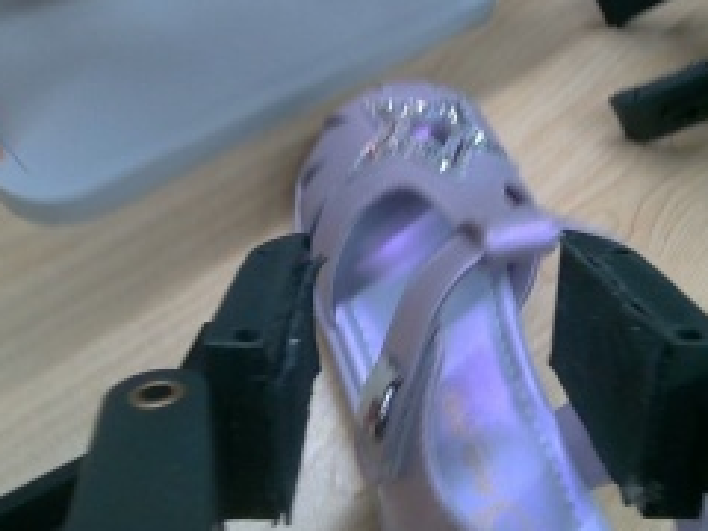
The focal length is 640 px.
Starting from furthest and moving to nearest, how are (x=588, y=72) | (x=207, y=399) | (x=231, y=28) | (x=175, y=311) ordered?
(x=588, y=72) → (x=231, y=28) → (x=175, y=311) → (x=207, y=399)

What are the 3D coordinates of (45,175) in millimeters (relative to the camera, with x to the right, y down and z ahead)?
(-99, -29, 206)

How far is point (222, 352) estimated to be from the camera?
7.3cm

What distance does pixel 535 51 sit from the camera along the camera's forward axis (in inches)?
11.44

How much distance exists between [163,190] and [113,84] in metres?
0.050

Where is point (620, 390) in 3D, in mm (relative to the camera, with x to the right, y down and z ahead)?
(33, 16, 79)

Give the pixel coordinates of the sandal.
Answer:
(414, 140)

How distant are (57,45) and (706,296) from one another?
0.837 feet

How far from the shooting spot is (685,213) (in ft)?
0.784

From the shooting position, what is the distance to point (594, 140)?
25.8 cm

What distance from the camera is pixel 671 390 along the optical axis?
7.1 centimetres

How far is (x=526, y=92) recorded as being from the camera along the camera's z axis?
0.272m

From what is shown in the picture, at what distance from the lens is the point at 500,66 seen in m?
0.281

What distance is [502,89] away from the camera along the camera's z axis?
27.1cm

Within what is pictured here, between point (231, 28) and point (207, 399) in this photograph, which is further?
point (231, 28)

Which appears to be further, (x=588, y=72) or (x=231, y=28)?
(x=588, y=72)

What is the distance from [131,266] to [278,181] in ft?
0.193

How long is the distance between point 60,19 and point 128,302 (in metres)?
0.136
